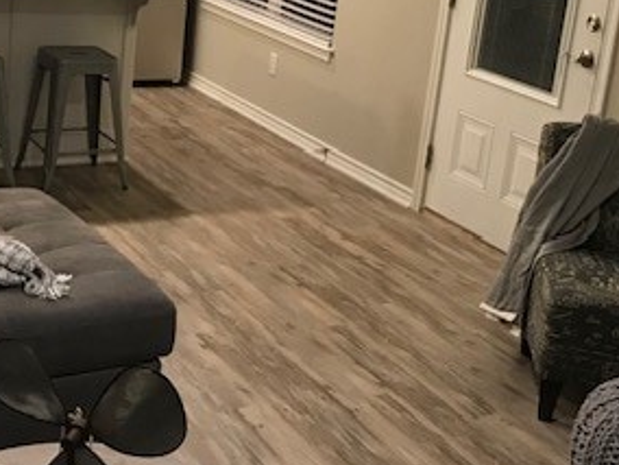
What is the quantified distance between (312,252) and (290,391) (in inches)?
49.0

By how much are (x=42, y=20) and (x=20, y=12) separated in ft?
0.36

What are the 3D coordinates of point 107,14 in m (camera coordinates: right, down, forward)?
(-0.92, -0.99, 5.18)

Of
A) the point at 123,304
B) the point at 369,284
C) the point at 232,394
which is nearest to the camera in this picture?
the point at 123,304

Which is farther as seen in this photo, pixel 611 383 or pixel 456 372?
pixel 456 372

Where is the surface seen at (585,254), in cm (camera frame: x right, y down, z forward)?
(88, 7, 378)

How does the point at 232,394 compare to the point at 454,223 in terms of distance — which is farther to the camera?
the point at 454,223

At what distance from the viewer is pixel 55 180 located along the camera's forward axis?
5.19 m

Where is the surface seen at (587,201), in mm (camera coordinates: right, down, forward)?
(912, -103, 3859)

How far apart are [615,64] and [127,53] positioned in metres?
2.22

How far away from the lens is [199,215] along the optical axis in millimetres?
4970

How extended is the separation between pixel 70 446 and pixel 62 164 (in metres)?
3.92

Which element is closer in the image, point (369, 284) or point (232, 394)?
point (232, 394)

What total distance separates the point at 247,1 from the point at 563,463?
4.12m

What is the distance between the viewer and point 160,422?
5.26ft

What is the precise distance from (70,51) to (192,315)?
162cm

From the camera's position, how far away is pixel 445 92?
5.19 m

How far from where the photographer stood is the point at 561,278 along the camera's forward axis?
3550 mm

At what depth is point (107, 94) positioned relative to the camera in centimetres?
546

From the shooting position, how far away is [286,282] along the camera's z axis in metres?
4.38

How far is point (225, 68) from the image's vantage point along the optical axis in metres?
6.94

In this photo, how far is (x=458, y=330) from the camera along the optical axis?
4153 mm

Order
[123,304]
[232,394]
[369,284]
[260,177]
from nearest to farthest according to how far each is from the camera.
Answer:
[123,304], [232,394], [369,284], [260,177]
